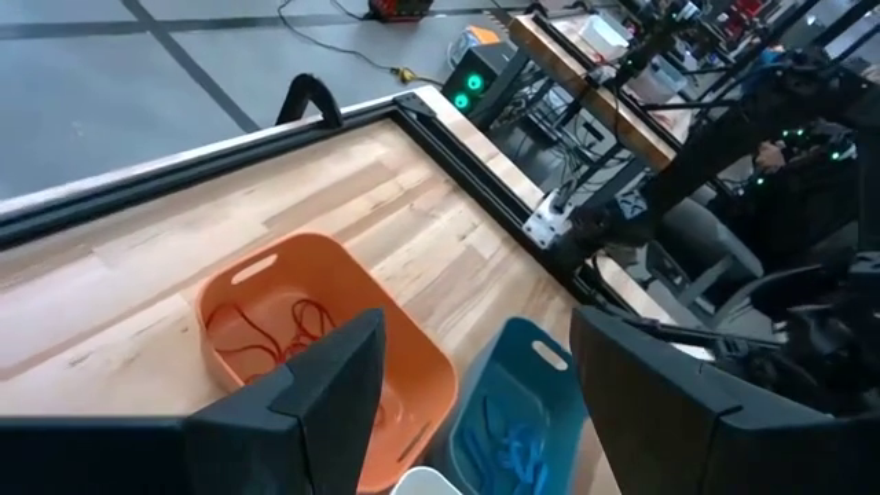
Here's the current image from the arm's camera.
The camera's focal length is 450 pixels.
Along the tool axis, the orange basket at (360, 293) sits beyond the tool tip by 0.292 m.
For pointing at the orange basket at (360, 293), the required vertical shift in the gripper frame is down.
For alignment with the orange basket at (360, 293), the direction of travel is left.
